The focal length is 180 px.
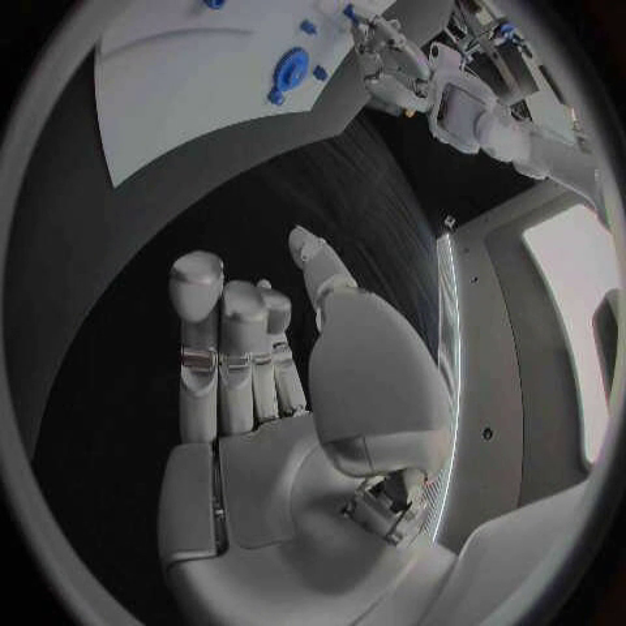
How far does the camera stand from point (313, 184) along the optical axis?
2.949 feet

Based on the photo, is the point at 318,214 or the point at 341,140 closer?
the point at 318,214

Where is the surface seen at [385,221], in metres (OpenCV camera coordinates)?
(0.639, -0.606, 1.315)

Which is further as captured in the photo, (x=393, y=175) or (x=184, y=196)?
(x=393, y=175)

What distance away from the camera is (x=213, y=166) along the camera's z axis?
230mm

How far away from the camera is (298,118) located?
0.999 ft

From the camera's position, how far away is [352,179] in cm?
117.3

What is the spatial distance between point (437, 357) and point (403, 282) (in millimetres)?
696

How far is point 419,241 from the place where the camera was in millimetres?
1700

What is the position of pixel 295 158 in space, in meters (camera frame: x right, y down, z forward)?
(-0.075, -0.699, 0.858)

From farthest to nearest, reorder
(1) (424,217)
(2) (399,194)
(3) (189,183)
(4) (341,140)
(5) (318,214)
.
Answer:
1. (1) (424,217)
2. (2) (399,194)
3. (4) (341,140)
4. (5) (318,214)
5. (3) (189,183)

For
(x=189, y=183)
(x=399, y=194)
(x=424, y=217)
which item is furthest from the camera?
(x=424, y=217)

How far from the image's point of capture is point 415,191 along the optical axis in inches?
84.73

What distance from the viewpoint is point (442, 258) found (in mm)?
1983

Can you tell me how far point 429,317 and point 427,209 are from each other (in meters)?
1.652

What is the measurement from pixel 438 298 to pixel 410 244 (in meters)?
0.672

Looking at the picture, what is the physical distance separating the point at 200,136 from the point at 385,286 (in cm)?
115.1

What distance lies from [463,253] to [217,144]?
2716mm

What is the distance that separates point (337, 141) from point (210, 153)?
1.420m

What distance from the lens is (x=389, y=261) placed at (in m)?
1.205

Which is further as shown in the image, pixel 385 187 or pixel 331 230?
pixel 385 187

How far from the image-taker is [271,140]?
30.8cm

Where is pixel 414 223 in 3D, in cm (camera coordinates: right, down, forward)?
(121.9, -81.7, 173.1)
